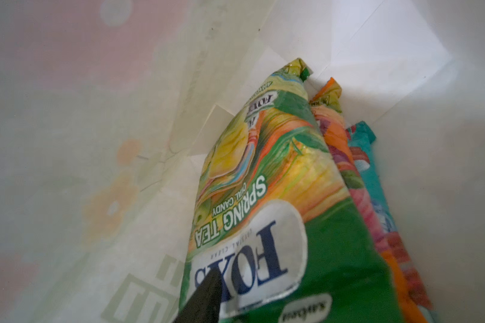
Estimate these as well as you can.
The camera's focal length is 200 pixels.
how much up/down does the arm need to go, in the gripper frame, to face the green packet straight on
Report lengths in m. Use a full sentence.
Relative to where the jaws point in the wrist view, the green packet is 0.026 metres up.

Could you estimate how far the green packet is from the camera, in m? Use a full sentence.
The distance between the lens and the green packet is 0.085 metres.

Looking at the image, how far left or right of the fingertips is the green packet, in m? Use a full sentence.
The TCP must translate sideways to align with the green packet, by 0.004 metres right.

